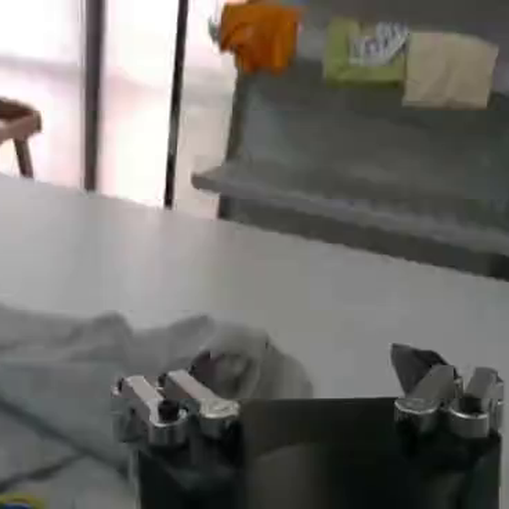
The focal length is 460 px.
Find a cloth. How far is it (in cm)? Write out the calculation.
Position in the image: (451, 58)
Edges: (406, 67), (492, 74)
Size in pixels = √((492 - 406)² + (74 - 67)²) = 86 px
Actual size ≈ 19.0 cm
Distance from the camera = focal length × actual size / size in pixels = 460 × 19.0 / 86 = 101.6 cm
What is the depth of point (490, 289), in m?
0.587
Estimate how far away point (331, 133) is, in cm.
148.1
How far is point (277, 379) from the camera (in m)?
0.329
